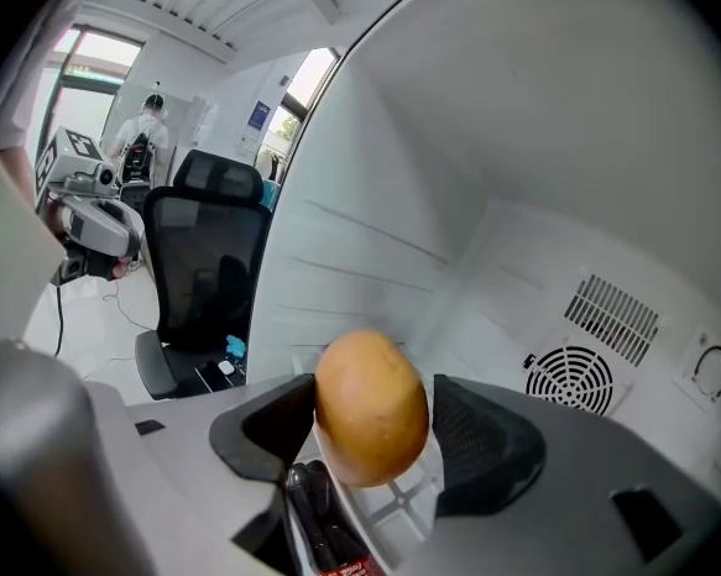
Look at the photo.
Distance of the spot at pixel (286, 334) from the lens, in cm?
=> around 15.3 cm
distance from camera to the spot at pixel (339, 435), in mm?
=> around 73 mm
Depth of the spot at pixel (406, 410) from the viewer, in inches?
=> around 2.9 in
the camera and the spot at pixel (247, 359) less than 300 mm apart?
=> yes
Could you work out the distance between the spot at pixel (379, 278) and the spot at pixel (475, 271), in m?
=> around 0.119 m
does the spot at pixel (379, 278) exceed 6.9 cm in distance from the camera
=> yes
